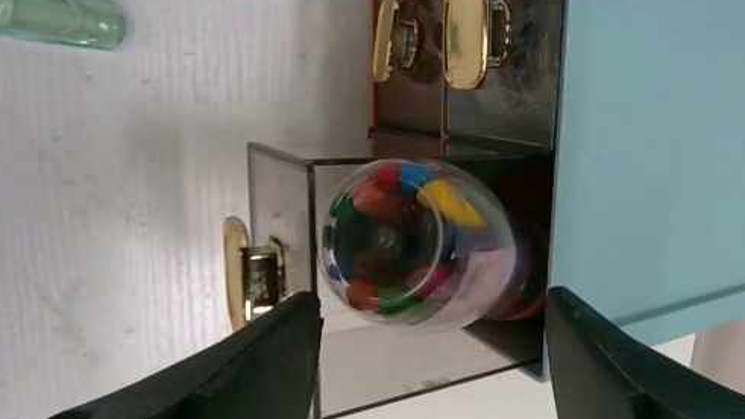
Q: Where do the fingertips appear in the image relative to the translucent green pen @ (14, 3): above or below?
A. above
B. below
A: B
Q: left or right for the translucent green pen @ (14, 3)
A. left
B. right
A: A
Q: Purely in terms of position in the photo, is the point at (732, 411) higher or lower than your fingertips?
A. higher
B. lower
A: B
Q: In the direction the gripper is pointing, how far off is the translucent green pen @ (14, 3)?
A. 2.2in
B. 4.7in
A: B
